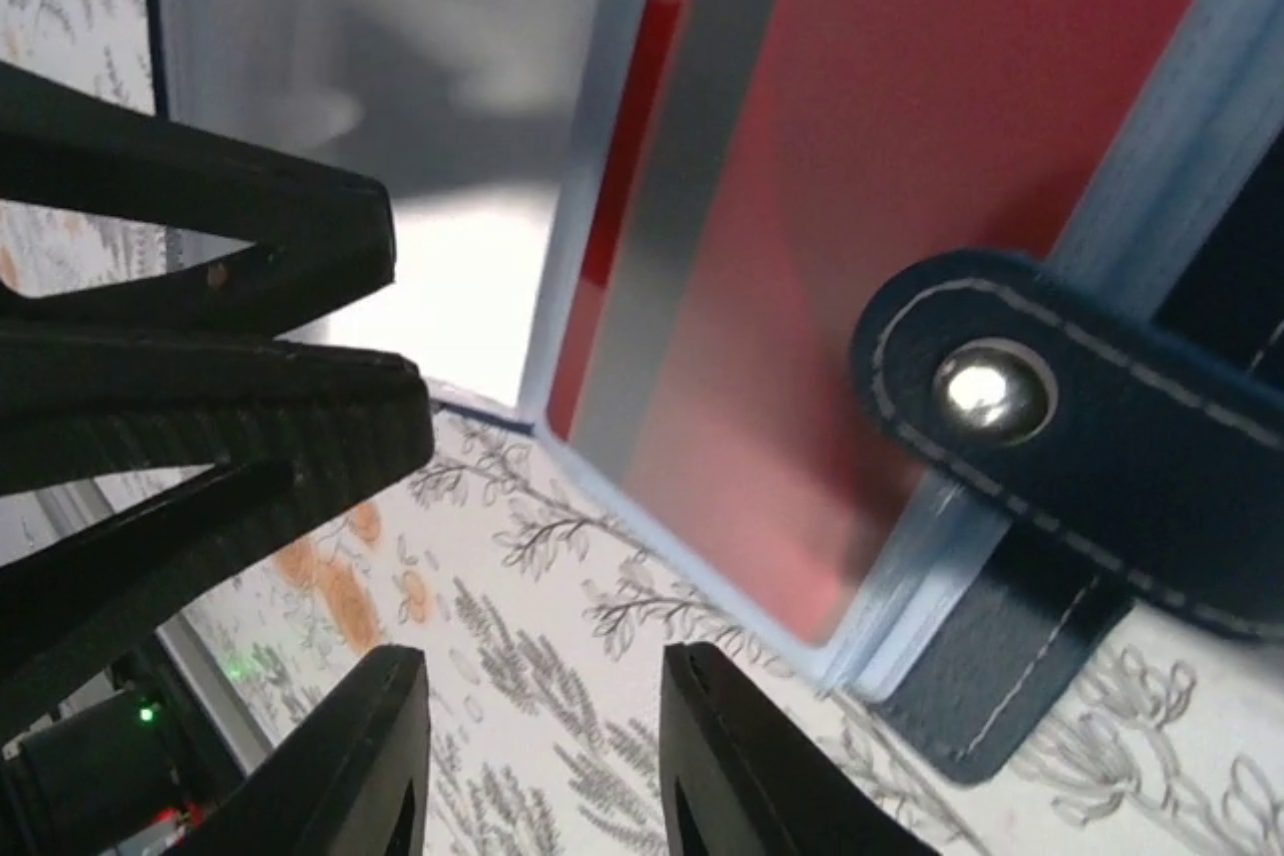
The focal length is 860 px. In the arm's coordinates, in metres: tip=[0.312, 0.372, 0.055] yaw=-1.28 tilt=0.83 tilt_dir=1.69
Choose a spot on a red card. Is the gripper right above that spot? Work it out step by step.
Red card: at (898, 53)
Where the gripper would land: (736, 579)
Offset right in the image ≈ 0.016 m
Offset up in the image ≈ 0.066 m
Image right, in the arm's axes = (cos(yaw), sin(yaw)) = (cos(-1.28), sin(-1.28)) = (0.287, -0.958)
Image up, in the arm's axes = (-sin(yaw), cos(yaw)) = (0.958, 0.287)
Move = offset right · image right + offset up · image up = 0.016 · (0.287, -0.958) + 0.066 · (0.958, 0.287) = (0.068, 0.004) m
Goal = tip + move = (0.312, 0.372) + (0.068, 0.004) = (0.380, 0.376) m
Distance to move = √(0.068² + 0.004²) = 0.068 m
Lined up (within 0.02 m)? 0.068 ≥ 0.02, so no
